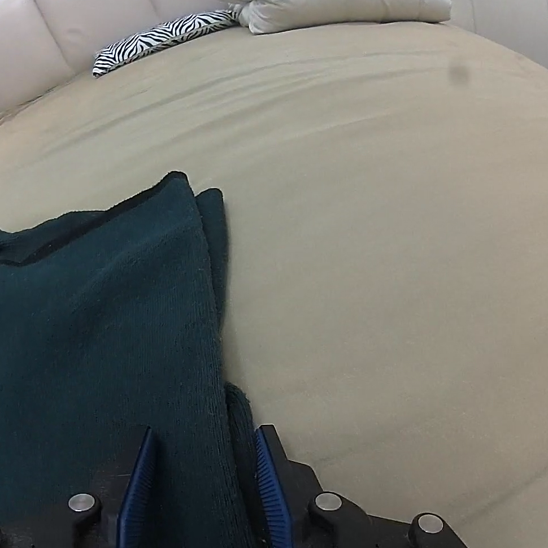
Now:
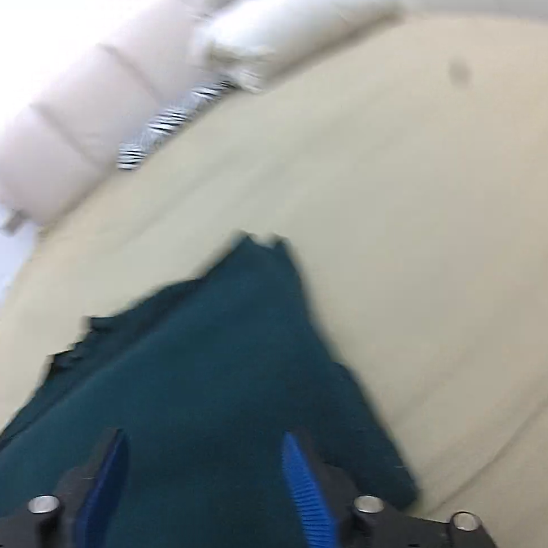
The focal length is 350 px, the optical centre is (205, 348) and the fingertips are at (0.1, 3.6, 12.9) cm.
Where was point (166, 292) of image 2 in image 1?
[71, 219]
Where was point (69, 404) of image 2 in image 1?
out of view
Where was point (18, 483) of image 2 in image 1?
out of view
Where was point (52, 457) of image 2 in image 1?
out of view
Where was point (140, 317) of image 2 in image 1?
[38, 242]
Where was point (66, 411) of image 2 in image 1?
out of view
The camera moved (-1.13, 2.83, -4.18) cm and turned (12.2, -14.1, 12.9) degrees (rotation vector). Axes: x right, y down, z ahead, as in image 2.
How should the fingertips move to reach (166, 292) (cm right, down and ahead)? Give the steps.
In image 1: (71, 219)
Lens distortion: too large to triangulate
Depth by eye: about 32.2 cm
Right of the camera = (x - centre x) * depth / focal length = (166 - 205) * 32.2 / 350 = -3.6 cm
Down from the camera = (y - centre y) * depth / focal length = (292 - 348) * 32.2 / 350 = -5.2 cm
Offset = (right, down, depth) - fingertips = (-3.6, -5.2, 32.2) - (0.1, 3.6, 12.9) = (-3.7, -8.8, 19.3) cm
Between the fingers? no
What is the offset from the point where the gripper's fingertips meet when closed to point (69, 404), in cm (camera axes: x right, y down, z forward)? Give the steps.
In image 1: out of view, so can't triangulate
Depth by eye: about 31.3 cm
Right of the camera: about -13.0 cm
Down from the camera: about 5.4 cm
Offset = (right, down, depth) - fingertips = (-13.0, 5.4, 31.3) - (0.1, 3.6, 12.9) = (-13.1, 1.8, 18.4) cm
Between the fingers? no
